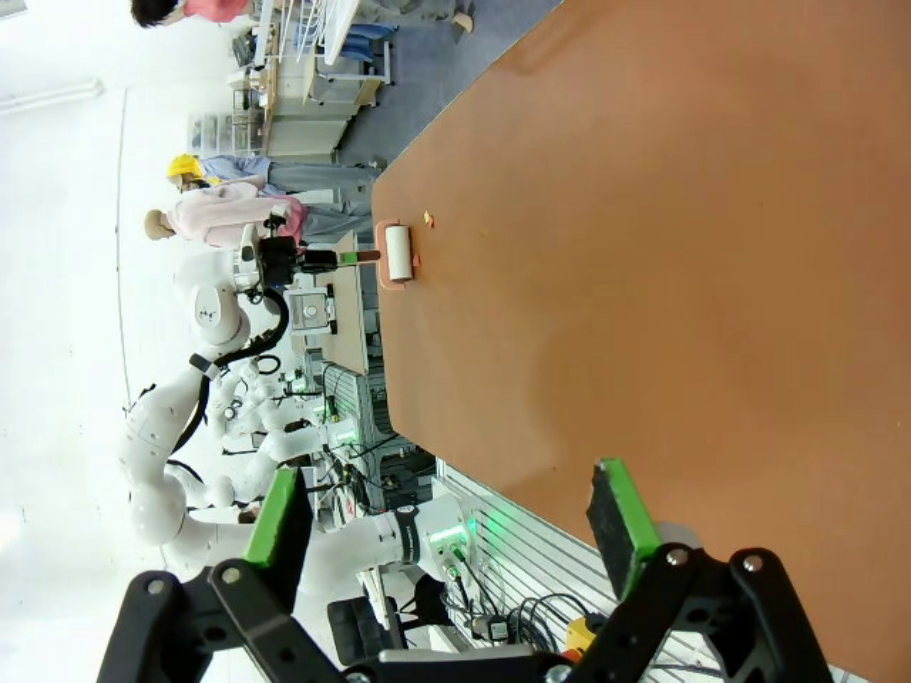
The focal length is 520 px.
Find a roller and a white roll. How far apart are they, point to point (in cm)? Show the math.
Roller: pixel (396, 263), depth ≈ 95.3 cm
White roll: pixel (396, 234), depth ≈ 94.9 cm
Gap across the image ≈ 5.7 cm
Depth gap = 95.3 - 94.9 = 0.4 cm
Distance = sqrt(gap across the image^2 + depth gap^2) = sqrt(5.7^2 + 0.4^2) = 5.7 cm
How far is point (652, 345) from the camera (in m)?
0.433
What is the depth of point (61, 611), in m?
2.873
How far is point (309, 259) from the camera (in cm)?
91.8
